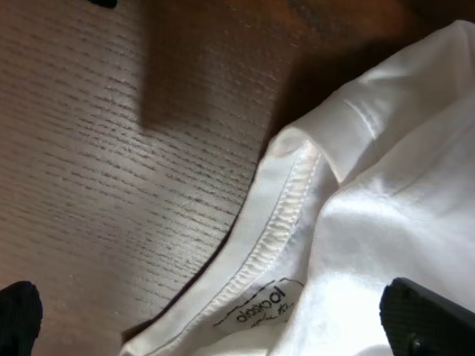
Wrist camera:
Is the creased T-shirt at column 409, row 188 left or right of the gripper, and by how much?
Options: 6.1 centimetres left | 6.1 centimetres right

6.1 centimetres right

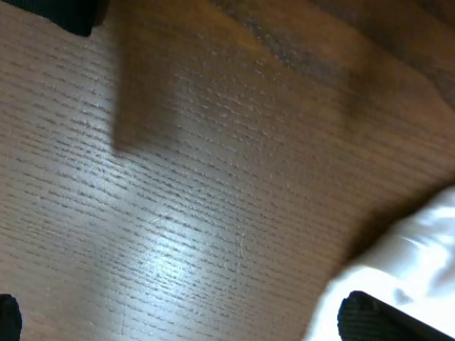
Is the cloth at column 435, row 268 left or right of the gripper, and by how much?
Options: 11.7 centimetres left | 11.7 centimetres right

11.7 centimetres right

